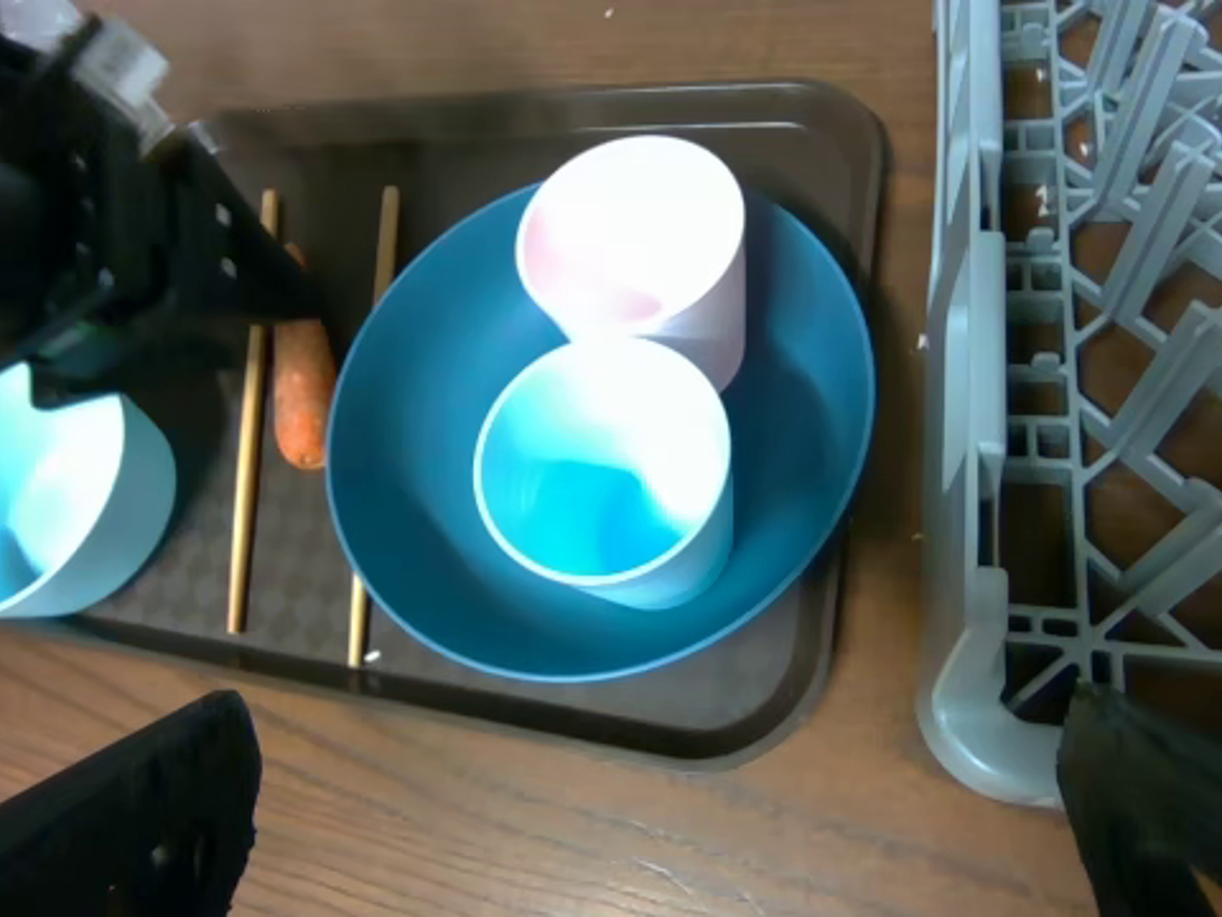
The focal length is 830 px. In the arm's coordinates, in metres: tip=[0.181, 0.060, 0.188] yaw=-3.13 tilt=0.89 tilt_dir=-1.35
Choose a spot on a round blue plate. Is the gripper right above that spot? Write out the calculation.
Round blue plate: pixel (456, 329)
Where the gripper would land: (792, 811)
Gap right in the image ~ -0.124 m
Gap up in the image ~ 0.184 m
Image right, in the arm's axes = (cos(yaw), sin(yaw)) = (cos(-3.13), sin(-3.13)) = (-1.000, -0.012)
Image up, in the arm's axes = (-sin(yaw), cos(yaw)) = (0.012, -1.000)
Move = gap right * image right + gap up * image up = -0.124 * (-1.000, -0.012) + 0.184 * (0.012, -1.000) = (0.126, -0.183) m
Target = tip + move = (0.181, 0.060) + (0.126, -0.183) = (0.307, -0.123) m
Length of the move = sqrt(0.126**2 + (-0.183)**2) = 0.222 m
Lined up (within 0.02 m)? 0.222 >= 0.02, so no
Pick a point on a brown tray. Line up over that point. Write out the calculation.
Brown tray: pixel (693, 714)
Where the gripper would land: (792, 811)
Gap right in the image ~ -0.032 m
Gap up in the image ~ 0.031 m
Image right, in the arm's axes = (cos(yaw), sin(yaw)) = (cos(-3.13), sin(-3.13)) = (-1.000, -0.012)
Image up, in the arm's axes = (-sin(yaw), cos(yaw)) = (0.012, -1.000)
Move = gap right * image right + gap up * image up = -0.032 * (-1.000, -0.012) + 0.031 * (0.012, -1.000) = (0.032, -0.031) m
Target = tip + move = (0.181, 0.060) + (0.032, -0.031) = (0.213, 0.029) m
Length of the move = sqrt(0.032**2 + (-0.031)**2) = 0.045 m
Lined up before moving (within 0.02 m)? 0.045 >= 0.02, so no
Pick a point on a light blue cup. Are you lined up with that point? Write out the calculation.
Light blue cup: pixel (39, 487)
Where the gripper would land: (792, 811)
Gap right in the image ~ -0.348 m
Gap up in the image ~ 0.142 m
Image right, in the arm's axes = (cos(yaw), sin(yaw)) = (cos(-3.13), sin(-3.13)) = (-1.000, -0.012)
Image up, in the arm's axes = (-sin(yaw), cos(yaw)) = (0.012, -1.000)
Move = gap right * image right + gap up * image up = -0.348 * (-1.000, -0.012) + 0.142 * (0.012, -1.000) = (0.350, -0.138) m
Target = tip + move = (0.181, 0.060) + (0.350, -0.138) = (0.531, -0.078) m
Length of the move = sqrt(0.350**2 + (-0.138)**2) = 0.376 m
Lined up (within 0.02 m)? 0.376 >= 0.02, so no
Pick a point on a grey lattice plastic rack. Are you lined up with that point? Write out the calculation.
Grey lattice plastic rack: pixel (1118, 291)
Where the gripper would land: (792, 811)
Gap right in the image ~ 0.124 m
Gap up in the image ~ 0.161 m
Image right, in the arm's axes = (cos(yaw), sin(yaw)) = (cos(-3.13), sin(-3.13)) = (-1.000, -0.012)
Image up, in the arm's axes = (-sin(yaw), cos(yaw)) = (0.012, -1.000)
Move = gap right * image right + gap up * image up = 0.124 * (-1.000, -0.012) + 0.161 * (0.012, -1.000) = (-0.122, -0.162) m
Target = tip + move = (0.181, 0.060) + (-0.122, -0.162) = (0.059, -0.102) m
Length of the move = sqrt((-0.122)**2 + (-0.162)**2) = 0.203 m
Lined up (within 0.02 m)? 0.203 >= 0.02, so no
